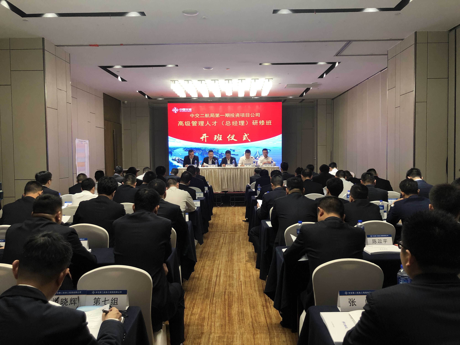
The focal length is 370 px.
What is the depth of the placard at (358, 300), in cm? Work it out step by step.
Edges: (339, 291), (374, 290)
True size ≈ 17.3 cm
Apparent size = sqrt((374 - 339)^2 + (291 - 290)^2) = 35 px
Distance from the camera = focal length * true size / apparent size = 370 * 17.3 / 35 = 182.9 cm
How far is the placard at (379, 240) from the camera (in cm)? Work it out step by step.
Edges: (366, 239), (392, 239)
True size ≈ 20.9 cm
Apparent size = 392 - 366 = 26 px
Distance from the camera = focal length * true size / apparent size = 370 * 20.9 / 26 = 297.4 cm
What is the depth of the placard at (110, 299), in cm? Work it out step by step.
Edges: (85, 300), (128, 300)
True size ≈ 21.3 cm
Apparent size = 128 - 85 = 43 px
Distance from the camera = focal length * true size / apparent size = 370 * 21.3 / 43 = 183.3 cm
